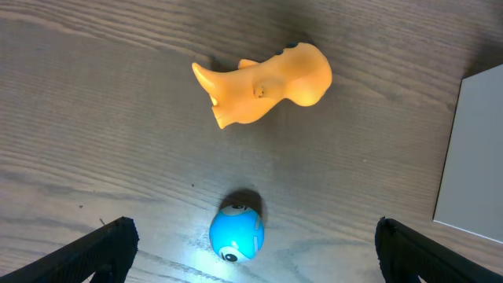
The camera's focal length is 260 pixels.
The blue ball — how wide is it in reality? Around 5.6 centimetres.
Let me check the distance from the yellow toy at (292,77) to the blue ball at (236,228). Around 16.2 centimetres.
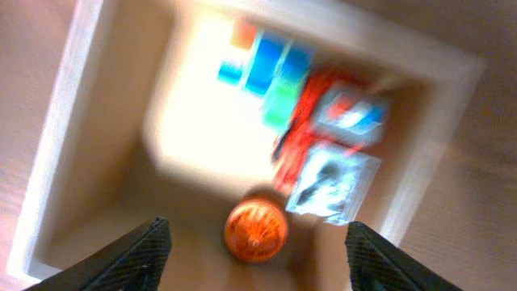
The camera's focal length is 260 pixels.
The round orange lattice toy — how wide is it in reality? Around 4.9 centimetres.
